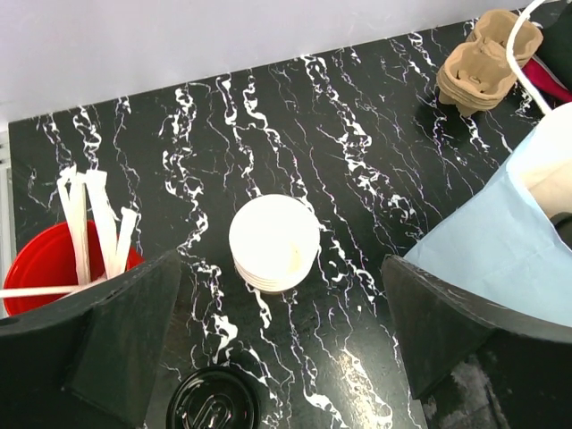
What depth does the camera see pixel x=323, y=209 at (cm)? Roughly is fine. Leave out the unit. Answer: 51
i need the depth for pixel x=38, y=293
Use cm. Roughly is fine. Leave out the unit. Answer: 31
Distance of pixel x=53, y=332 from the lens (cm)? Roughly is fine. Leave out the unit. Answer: 7
